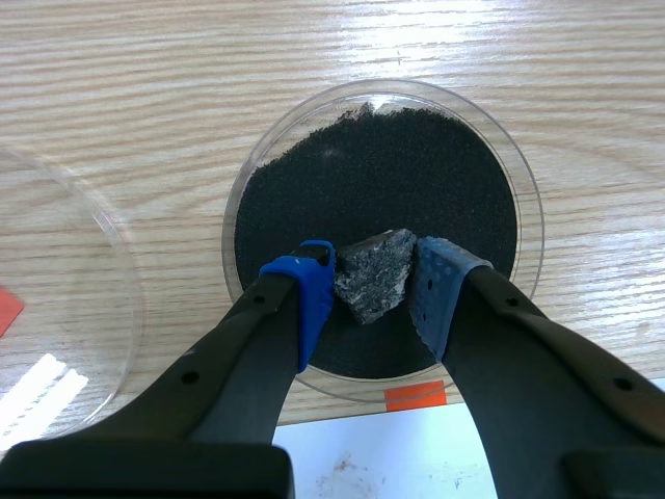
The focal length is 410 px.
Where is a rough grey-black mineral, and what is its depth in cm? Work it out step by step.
Pixel: (372, 265)
Endpoints: (337, 271), (406, 278)
Size in pixels = √((406 - 337)² + (278 - 271)²) = 69 px
Physical size ≈ 2.3 cm
Depth = focal length × physical size / size in pixels = 410 × 2.3 / 69 = 13.7 cm
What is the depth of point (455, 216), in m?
0.12
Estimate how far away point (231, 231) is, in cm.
11.9
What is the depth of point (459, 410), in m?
0.14
